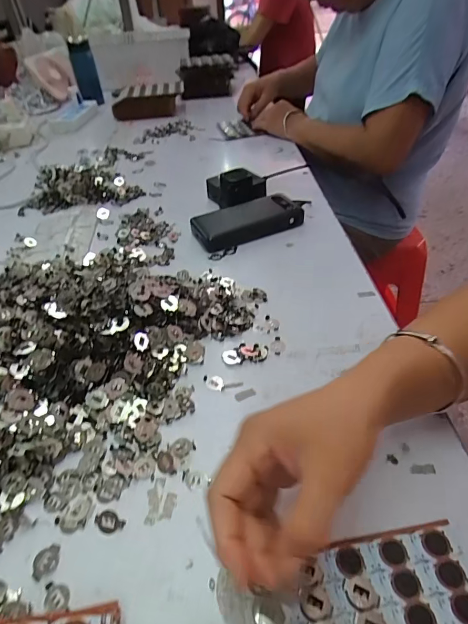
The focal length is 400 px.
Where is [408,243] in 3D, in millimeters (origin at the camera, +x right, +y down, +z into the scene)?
(426, -167, 971)

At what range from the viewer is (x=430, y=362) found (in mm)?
286

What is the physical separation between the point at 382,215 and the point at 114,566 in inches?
31.98

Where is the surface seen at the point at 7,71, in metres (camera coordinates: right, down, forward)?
(-0.768, -0.815, 1.354)

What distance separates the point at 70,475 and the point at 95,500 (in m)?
0.032

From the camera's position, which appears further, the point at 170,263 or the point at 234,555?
the point at 170,263

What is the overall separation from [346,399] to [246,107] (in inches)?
37.02

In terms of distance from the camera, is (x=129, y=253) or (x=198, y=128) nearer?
(x=129, y=253)

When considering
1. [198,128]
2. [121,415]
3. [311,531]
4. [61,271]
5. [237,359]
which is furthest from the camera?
[198,128]

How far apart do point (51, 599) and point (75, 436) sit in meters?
0.118

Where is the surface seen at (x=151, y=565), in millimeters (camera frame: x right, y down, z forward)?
(-57, 175, 276)

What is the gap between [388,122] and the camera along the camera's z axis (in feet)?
2.230

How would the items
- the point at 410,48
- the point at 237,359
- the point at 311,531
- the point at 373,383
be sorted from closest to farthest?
the point at 311,531 < the point at 373,383 < the point at 237,359 < the point at 410,48

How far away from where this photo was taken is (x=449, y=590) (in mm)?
251

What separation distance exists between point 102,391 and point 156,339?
2.85 inches

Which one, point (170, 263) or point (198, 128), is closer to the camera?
point (170, 263)

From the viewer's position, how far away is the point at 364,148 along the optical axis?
2.374 feet

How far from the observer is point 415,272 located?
1.026 metres

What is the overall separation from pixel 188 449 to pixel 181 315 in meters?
0.139

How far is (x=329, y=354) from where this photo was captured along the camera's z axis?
40.1 cm

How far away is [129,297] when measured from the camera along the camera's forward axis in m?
0.406

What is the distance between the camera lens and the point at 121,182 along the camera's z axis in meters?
0.748

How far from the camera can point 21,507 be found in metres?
0.307
